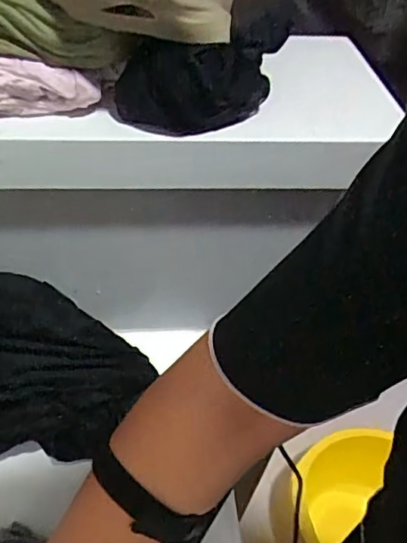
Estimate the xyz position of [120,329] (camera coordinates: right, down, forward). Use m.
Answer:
(-0.089, 0.063, 0.567)

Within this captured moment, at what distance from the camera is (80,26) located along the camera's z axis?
36.1 centimetres

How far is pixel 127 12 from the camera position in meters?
0.353

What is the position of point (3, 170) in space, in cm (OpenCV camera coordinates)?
(-14.9, -7.5, 39.2)

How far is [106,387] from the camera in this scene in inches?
18.54

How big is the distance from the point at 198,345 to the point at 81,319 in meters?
0.176

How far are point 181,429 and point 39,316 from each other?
7.68 inches

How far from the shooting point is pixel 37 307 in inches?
18.10

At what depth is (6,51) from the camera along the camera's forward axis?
0.379 metres

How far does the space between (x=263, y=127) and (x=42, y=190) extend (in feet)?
0.579

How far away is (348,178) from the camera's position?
45.1 cm

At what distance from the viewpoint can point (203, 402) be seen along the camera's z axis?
0.323 metres

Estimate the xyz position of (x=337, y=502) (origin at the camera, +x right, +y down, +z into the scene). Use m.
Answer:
(0.236, 0.411, 0.963)

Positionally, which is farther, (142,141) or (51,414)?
(51,414)

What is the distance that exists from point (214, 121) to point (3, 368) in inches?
10.25

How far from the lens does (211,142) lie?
41.0 cm

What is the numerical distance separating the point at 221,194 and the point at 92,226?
11.2 cm

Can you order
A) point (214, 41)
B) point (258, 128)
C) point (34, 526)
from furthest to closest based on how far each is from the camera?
point (34, 526) > point (258, 128) > point (214, 41)

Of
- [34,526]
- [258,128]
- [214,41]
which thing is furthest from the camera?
[34,526]

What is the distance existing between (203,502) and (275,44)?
332mm

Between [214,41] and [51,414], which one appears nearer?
[214,41]

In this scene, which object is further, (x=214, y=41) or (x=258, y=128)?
(x=258, y=128)

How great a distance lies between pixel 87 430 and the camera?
18.09 inches
